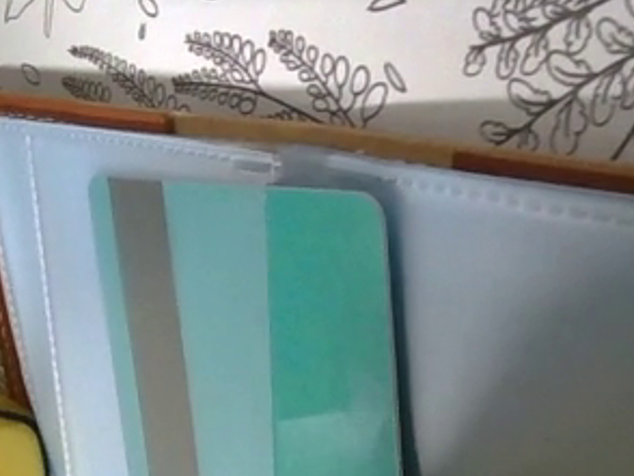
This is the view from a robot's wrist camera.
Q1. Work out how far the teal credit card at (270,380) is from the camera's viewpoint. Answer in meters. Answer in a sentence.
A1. I'd say 0.100 m.

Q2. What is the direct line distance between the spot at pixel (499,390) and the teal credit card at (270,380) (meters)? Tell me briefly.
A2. About 0.030 m, straight-line.

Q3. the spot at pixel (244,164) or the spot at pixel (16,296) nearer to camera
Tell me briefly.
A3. Going with the spot at pixel (244,164).

